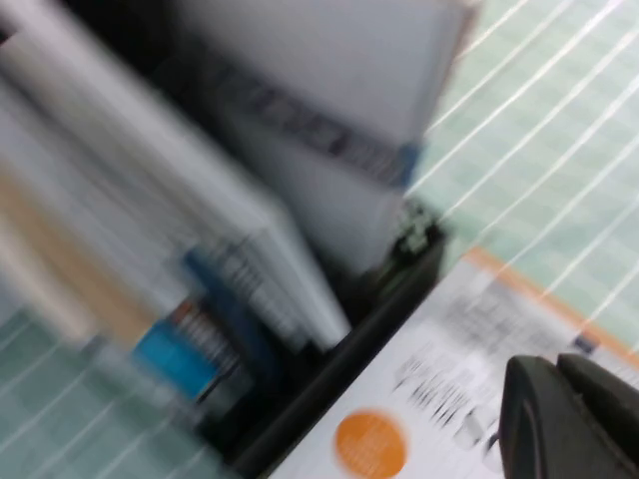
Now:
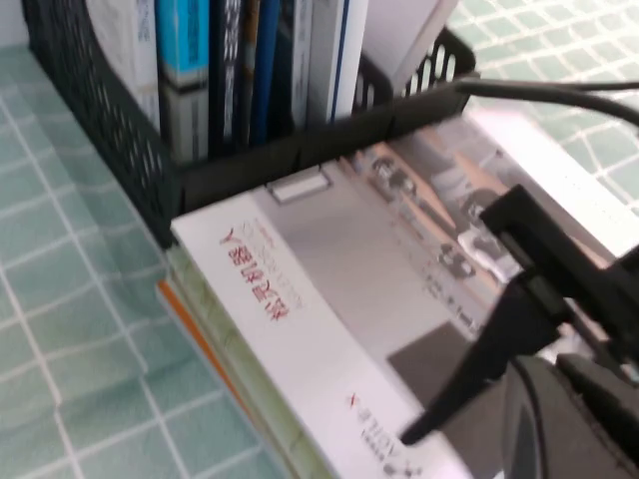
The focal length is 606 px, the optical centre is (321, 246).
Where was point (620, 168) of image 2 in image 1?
[613, 231]
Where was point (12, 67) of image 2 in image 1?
[45, 330]
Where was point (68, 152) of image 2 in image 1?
[119, 405]
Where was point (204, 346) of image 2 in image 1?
out of view
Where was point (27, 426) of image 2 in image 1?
out of view
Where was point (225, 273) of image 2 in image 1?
out of view
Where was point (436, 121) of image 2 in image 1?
[424, 287]
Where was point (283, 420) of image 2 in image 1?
out of view
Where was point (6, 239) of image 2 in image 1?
out of view
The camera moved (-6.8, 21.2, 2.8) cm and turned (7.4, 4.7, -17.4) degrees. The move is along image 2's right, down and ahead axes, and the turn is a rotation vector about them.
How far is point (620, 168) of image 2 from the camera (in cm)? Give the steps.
Match in image 1: (613, 231)
Lens distortion: small
With the camera's turn undone = (613, 231) rotated by (-7.4, -4.7, 17.4) degrees = (538, 387)
Shift in y = 387 − 168 = 219 px
Pixels from centre = 387 − 246 = 141 px
Depth = (focal length × move down − pixels from centre × move ahead) ÷ shift = (606 × 21.2 − 141 × 2.8) ÷ 219 = (12847.2 − 394.8) ÷ 219 = 12452.4 ÷ 219 = 56.9 cm
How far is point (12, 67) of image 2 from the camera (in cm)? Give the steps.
Match in image 1: (45, 330)
Lens distortion: small
With the camera's turn undone = (45, 330) rotated by (-7.4, -4.7, 17.4) degrees = (-48, 315)
Shift in y = 315 − 67 = 248 px
Pixels from centre = 315 − 246 = 69 px
Depth = (focal length × move down − pixels from centre × move ahead) ÷ shift = (606 × 21.2 − 69 × 2.8) ÷ 248 = (12847.2 − 193.2) ÷ 248 = 12654 ÷ 248 = 51.0 cm
